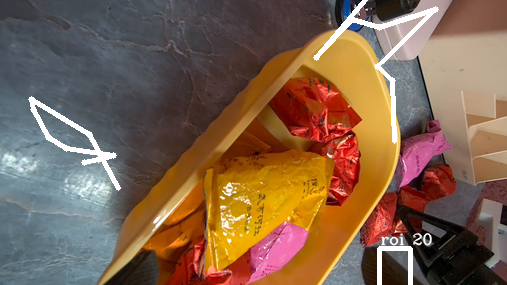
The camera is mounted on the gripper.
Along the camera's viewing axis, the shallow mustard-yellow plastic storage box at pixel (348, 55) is 0.162 m out.
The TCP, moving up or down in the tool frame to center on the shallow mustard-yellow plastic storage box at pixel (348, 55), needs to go 0.066 m up.
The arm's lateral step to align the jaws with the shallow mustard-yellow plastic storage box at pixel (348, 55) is 0.066 m right.
